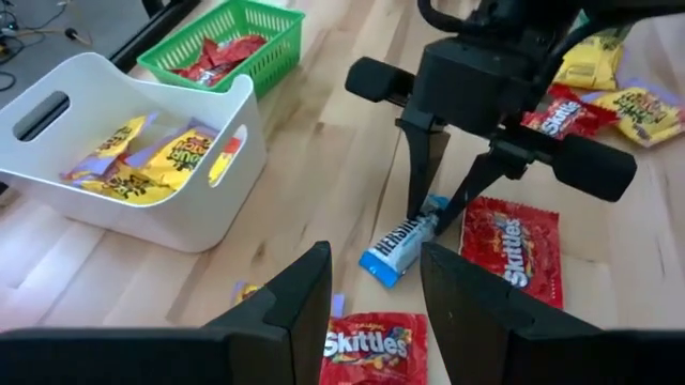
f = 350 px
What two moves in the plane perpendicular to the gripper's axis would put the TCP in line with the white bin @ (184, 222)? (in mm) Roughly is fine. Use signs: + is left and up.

123, -45

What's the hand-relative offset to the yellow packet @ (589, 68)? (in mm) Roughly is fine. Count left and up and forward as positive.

-240, 58, 282

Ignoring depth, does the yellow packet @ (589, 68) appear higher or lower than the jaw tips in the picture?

higher

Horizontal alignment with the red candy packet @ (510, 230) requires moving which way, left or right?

right

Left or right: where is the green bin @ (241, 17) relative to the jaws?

left

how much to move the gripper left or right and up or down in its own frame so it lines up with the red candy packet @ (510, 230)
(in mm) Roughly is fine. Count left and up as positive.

-117, -61

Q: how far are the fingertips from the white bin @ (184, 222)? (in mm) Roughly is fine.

179

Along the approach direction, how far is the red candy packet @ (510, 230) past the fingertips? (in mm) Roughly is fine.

147

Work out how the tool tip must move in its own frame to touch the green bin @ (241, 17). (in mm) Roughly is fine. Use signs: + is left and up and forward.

141, 118, 382

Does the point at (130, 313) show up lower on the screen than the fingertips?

yes

